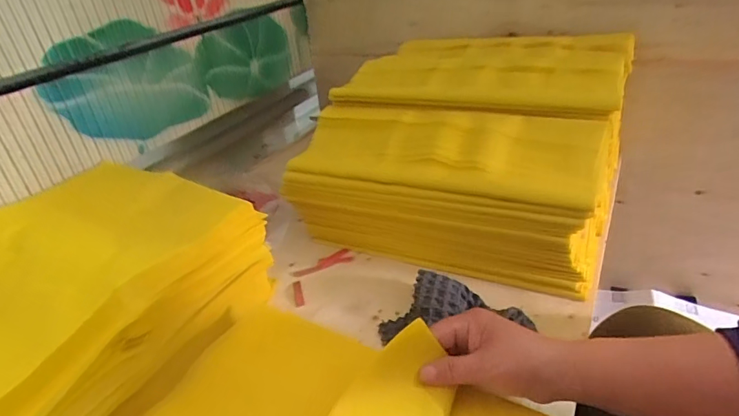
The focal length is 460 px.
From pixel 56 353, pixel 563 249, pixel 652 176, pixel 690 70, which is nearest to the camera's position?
pixel 56 353

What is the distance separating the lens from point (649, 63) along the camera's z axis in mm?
710

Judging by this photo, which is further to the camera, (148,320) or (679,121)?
(679,121)

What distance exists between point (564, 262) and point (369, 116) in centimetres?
29.9

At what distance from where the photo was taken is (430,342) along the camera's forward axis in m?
0.365

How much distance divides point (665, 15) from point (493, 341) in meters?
0.631

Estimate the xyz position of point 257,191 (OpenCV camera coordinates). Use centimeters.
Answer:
(-19.1, -2.8, 77.7)

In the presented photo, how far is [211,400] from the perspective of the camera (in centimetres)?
39.6

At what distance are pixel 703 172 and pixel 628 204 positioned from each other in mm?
121

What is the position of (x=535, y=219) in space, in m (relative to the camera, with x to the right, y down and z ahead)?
(0.167, 0.012, 0.461)

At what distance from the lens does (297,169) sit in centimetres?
58.2

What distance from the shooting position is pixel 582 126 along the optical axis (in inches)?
20.14

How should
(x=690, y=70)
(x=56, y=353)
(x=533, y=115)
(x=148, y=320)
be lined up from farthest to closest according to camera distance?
(x=690, y=70) > (x=533, y=115) > (x=148, y=320) > (x=56, y=353)

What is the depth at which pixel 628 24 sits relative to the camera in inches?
28.15

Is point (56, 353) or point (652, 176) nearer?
point (56, 353)

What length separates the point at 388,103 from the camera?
0.613 m

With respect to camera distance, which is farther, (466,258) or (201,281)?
(466,258)

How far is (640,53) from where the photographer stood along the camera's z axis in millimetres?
711

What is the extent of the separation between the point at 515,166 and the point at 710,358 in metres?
0.243

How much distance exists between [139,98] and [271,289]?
14.49 inches

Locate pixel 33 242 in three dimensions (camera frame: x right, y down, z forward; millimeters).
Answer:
(-349, 36, 473)

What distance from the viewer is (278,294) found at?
575mm

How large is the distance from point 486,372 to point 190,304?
0.942 feet
